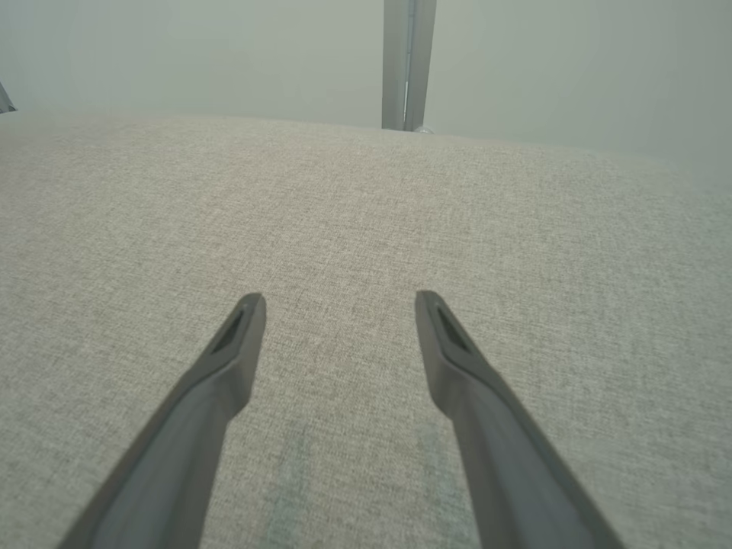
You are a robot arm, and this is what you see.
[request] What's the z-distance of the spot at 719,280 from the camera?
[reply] Approximately 19.7 cm.
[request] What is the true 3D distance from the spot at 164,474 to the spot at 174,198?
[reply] Approximately 22.3 cm.
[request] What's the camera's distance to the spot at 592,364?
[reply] Approximately 15.9 cm.
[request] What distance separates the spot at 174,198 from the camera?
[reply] Approximately 24.0 cm.
